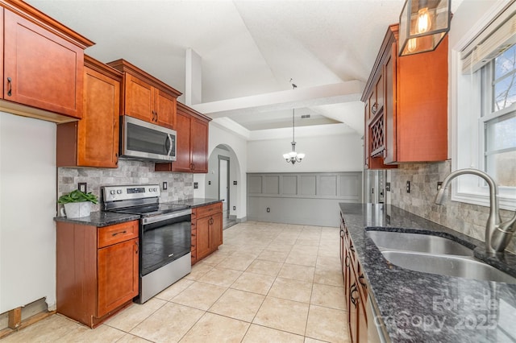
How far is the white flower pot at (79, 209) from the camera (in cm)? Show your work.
Endpoints: (64, 211), (91, 209)
Real size ≈ 26.3 cm
Size in the image = √((91 - 64)² + (211 - 209)²) = 27 px
Focal length ≈ 210 px
Distance from the camera = focal length × real size / size in the image = 210 × 26.3 / 27 = 204.6 cm
